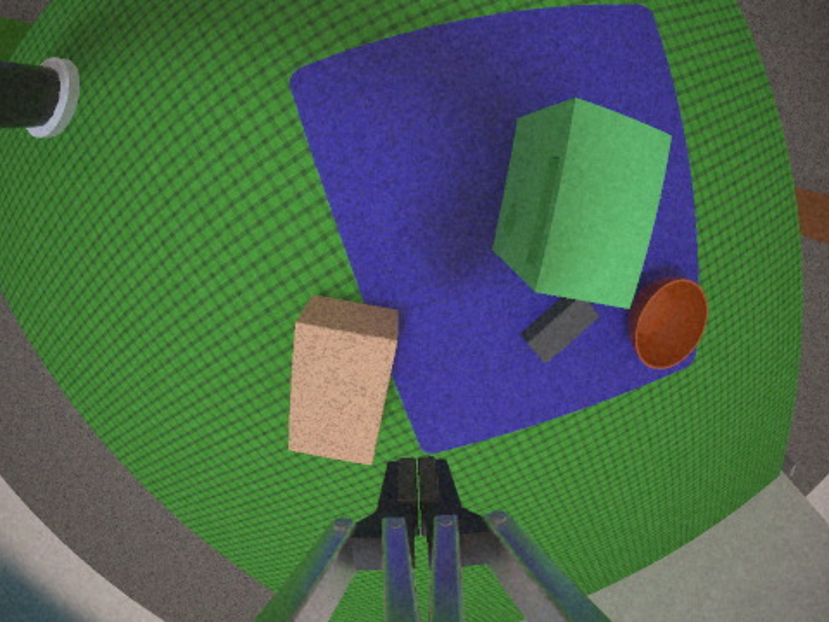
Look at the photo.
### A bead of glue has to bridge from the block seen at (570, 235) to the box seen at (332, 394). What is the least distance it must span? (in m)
0.10

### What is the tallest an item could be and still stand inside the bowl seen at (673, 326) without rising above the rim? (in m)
0.04

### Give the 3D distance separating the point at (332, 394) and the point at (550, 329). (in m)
0.20

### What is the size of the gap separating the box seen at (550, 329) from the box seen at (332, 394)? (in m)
0.12

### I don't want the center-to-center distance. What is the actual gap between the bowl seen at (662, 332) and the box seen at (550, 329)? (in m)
0.03

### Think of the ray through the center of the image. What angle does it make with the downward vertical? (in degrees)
21

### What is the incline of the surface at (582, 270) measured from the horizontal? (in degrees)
0

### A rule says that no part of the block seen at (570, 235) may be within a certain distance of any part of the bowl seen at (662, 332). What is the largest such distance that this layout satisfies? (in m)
0.07

